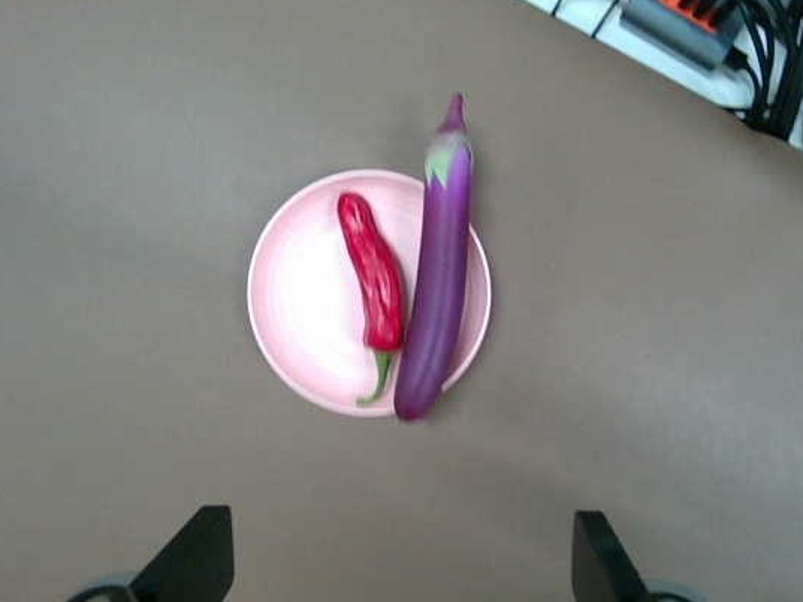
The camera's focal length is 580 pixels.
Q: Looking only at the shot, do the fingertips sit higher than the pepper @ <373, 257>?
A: nope
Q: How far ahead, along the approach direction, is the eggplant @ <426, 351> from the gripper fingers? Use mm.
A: approx. 280 millimetres
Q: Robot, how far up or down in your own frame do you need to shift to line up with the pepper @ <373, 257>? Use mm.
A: up by 89 millimetres
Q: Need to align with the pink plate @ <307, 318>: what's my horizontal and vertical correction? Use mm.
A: left by 102 millimetres, then up by 38 millimetres
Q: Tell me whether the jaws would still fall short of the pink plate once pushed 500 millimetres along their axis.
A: nope
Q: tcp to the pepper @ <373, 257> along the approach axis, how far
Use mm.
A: approx. 304 millimetres
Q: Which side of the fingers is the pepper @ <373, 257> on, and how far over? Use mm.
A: left by 43 millimetres
